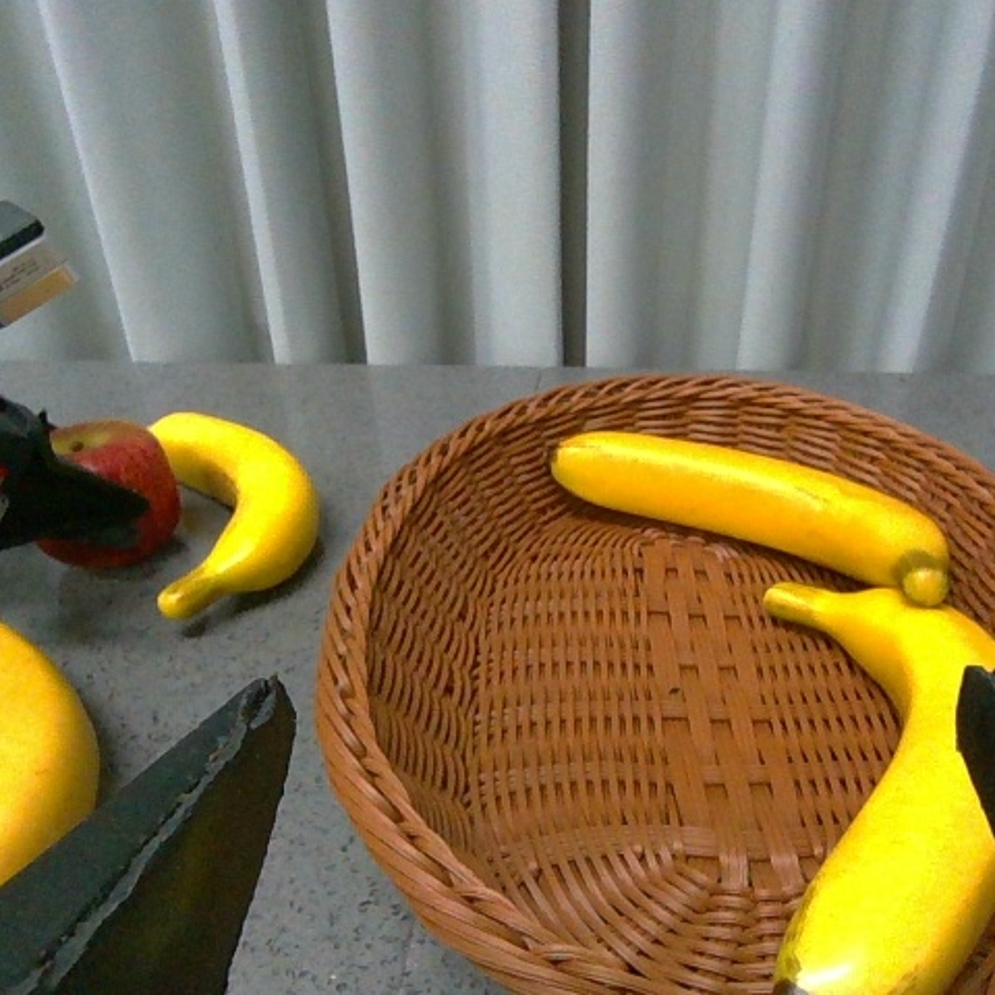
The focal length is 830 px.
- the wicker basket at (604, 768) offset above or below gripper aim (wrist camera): 6 inches down
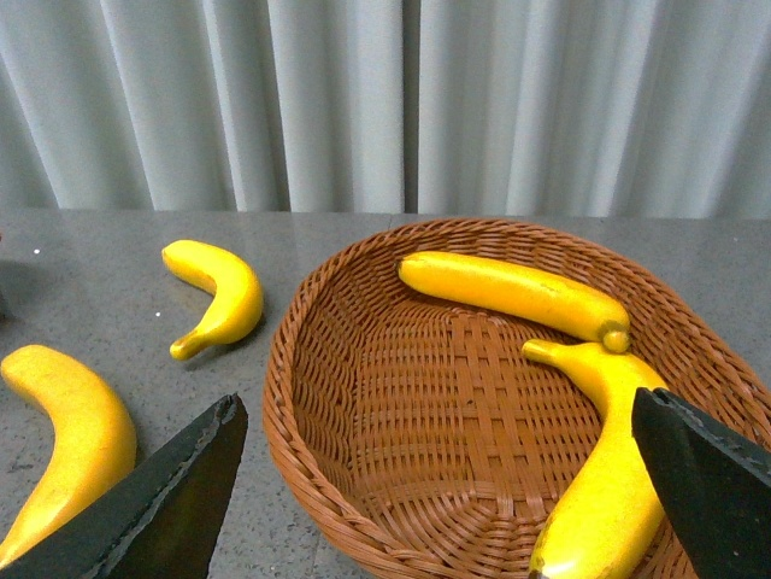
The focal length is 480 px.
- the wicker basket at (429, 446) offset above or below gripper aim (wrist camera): 6 inches down
